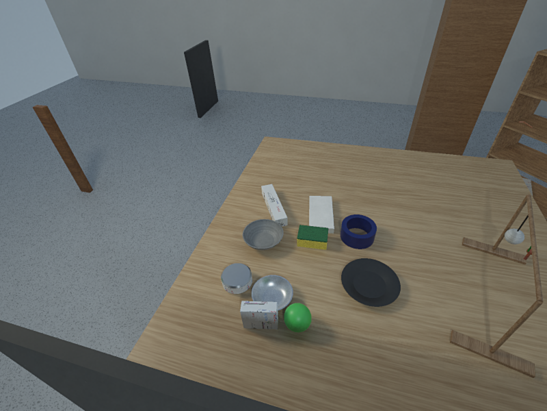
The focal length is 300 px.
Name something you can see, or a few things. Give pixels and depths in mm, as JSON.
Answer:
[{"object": "sponge", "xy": [312, 237], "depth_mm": 918}, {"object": "box", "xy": [259, 314], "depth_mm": 702}, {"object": "bowl", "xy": [262, 234], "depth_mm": 985}, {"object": "ball", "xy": [297, 317], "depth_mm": 698}]

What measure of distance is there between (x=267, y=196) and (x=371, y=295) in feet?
1.59

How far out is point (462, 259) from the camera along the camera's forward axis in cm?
88.0

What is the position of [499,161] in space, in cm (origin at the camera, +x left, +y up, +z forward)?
(-93.5, 18.3, 124.8)

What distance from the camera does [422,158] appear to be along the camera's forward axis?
50.75 inches

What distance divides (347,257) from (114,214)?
77.58 inches

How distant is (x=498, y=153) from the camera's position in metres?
1.93

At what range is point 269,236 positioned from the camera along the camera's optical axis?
977 millimetres

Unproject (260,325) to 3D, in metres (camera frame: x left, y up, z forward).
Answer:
(0.031, -0.293, 0.736)

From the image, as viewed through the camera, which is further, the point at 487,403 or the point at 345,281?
the point at 345,281

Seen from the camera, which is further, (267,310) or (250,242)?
(250,242)

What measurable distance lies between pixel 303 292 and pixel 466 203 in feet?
2.27

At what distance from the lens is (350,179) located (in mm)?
1197

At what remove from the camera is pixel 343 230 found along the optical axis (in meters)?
0.92

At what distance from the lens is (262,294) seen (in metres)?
0.81

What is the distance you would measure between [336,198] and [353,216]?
16.3cm

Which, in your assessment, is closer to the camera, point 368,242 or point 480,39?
point 368,242

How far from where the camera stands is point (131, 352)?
71.6cm
